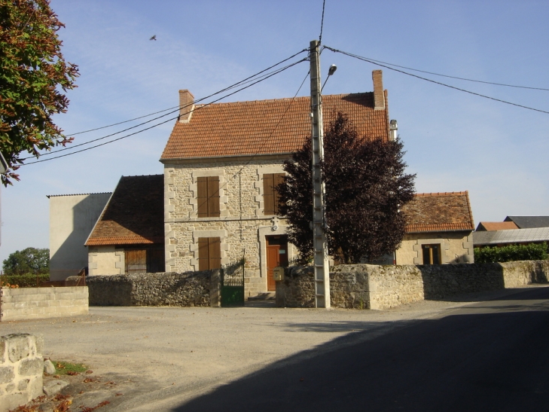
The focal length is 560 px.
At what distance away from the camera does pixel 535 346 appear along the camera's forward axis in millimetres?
8448

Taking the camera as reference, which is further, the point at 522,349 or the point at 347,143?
the point at 347,143

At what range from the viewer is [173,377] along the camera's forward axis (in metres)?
7.58

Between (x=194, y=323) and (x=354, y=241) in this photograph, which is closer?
(x=194, y=323)

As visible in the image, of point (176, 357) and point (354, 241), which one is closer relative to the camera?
point (176, 357)

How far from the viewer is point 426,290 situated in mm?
19394

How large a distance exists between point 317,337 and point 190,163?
14923 mm

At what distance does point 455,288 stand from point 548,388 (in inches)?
598

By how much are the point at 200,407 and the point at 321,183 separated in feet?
35.8

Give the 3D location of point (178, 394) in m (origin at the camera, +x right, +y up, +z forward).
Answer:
(-1.14, -2.24, 6.68)

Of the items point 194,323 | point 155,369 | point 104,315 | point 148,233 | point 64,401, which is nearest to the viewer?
point 64,401

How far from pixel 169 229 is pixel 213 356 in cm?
1555

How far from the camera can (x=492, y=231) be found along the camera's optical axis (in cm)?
5011

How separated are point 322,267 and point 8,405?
35.7ft

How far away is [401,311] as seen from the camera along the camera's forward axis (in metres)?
16.0

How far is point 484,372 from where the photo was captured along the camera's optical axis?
22.5 ft

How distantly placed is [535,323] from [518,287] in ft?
50.2

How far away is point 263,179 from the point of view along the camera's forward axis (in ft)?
78.8

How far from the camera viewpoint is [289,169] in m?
18.3

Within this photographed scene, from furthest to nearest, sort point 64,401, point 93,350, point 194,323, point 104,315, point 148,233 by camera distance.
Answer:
point 148,233 > point 104,315 > point 194,323 > point 93,350 > point 64,401

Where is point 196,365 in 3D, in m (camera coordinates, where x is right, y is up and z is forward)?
(-1.16, -2.37, 8.34)

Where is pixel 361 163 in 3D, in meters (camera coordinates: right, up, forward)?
(2.65, 1.31, 17.20)

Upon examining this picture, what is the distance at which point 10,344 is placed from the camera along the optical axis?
19.8 feet
